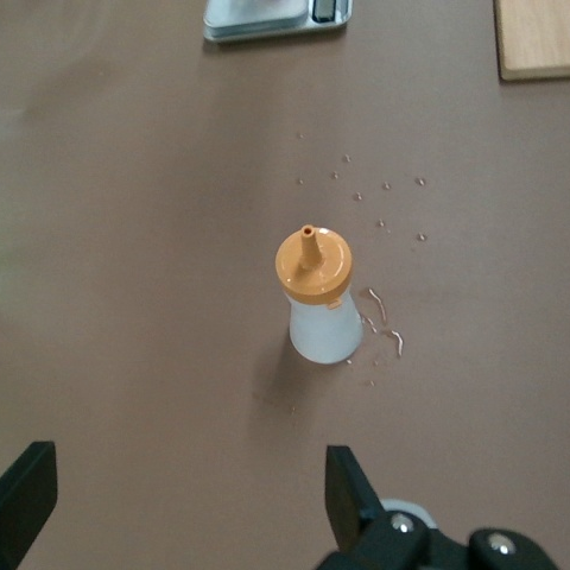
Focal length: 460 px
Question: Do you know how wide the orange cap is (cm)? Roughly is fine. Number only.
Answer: 5

